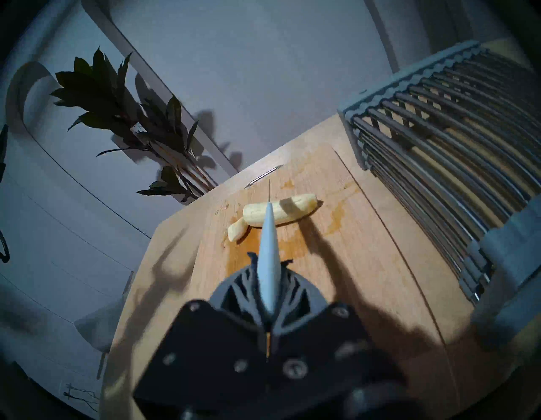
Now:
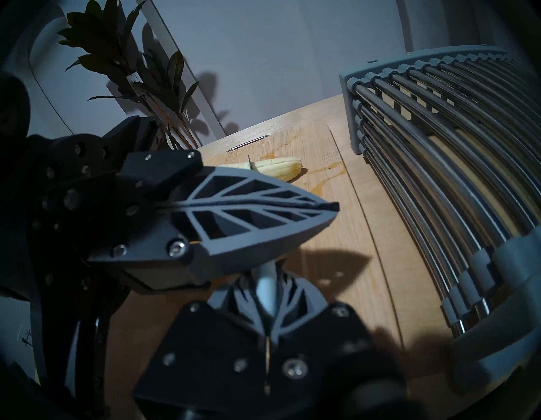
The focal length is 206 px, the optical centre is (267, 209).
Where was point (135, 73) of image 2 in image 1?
[137, 123]
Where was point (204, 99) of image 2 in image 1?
[205, 136]
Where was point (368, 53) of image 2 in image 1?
[350, 59]
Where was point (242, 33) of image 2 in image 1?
[228, 68]
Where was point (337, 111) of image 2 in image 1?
[337, 130]
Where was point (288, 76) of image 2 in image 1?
[279, 99]
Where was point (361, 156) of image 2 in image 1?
[369, 171]
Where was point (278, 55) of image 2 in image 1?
[265, 81]
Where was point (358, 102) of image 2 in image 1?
[358, 131]
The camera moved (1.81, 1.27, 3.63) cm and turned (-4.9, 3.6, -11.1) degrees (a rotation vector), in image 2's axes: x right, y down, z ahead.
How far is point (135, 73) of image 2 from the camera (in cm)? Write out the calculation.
In image 1: (137, 123)
Lens distortion: too large to triangulate
Depth by eye ≈ 97.5 cm
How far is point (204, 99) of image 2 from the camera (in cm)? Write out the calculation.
In image 1: (205, 136)
Lens distortion: small
With the camera's turn undone = (205, 136) rotated by (4.9, -3.6, 11.1) degrees = (206, 101)
Disparity in x = 206 − 204 = 2 px, too small to triangulate
Depth by eye ≈ 138.0 cm
